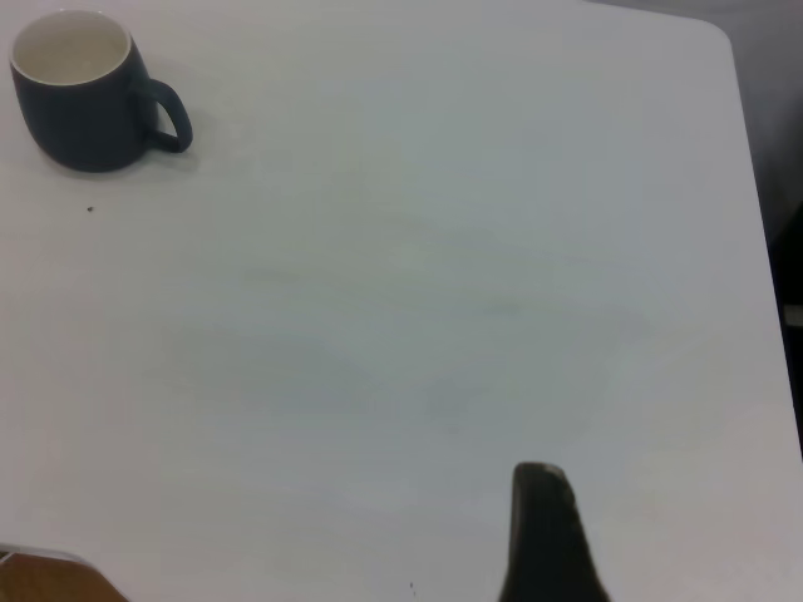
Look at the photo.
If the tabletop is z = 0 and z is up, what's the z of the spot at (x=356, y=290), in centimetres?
0.0
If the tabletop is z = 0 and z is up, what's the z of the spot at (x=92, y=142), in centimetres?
3.4
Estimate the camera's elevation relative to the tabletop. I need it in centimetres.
47.0
